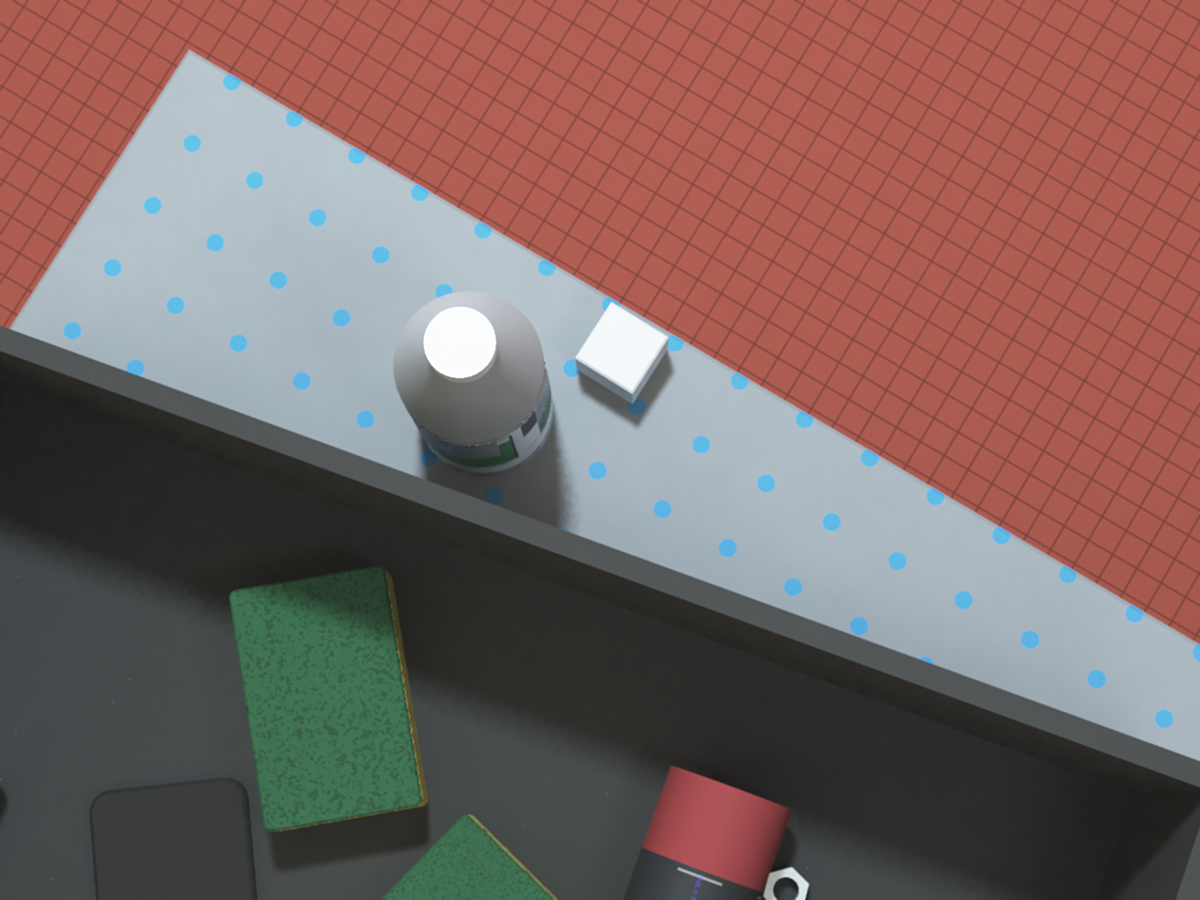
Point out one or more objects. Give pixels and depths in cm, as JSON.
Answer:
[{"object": "nut", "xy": [785, 873], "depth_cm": 118.2}, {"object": "block", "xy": [621, 353], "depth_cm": 119.9}]

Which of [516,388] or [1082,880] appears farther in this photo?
[1082,880]

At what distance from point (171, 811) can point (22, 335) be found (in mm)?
259

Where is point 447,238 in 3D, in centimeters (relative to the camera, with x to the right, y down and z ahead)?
(-7.6, -10.5, 124.1)

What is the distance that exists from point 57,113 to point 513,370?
1239 millimetres

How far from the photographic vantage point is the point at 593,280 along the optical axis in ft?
7.159

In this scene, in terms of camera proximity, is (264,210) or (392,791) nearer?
(392,791)

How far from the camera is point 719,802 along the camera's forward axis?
1.138 m

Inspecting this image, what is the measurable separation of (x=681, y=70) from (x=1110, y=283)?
419 mm

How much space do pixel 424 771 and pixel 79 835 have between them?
0.551 ft

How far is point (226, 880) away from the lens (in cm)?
118.7

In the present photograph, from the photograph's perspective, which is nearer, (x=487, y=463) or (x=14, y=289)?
(x=487, y=463)

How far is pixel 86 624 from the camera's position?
1214 mm

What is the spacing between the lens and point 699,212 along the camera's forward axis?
2189mm

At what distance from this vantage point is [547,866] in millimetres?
1194

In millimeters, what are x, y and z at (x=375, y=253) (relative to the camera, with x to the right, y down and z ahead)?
(-111, -97, 1240)

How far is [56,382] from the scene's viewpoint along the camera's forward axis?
1.118 meters

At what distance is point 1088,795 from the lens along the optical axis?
1195mm
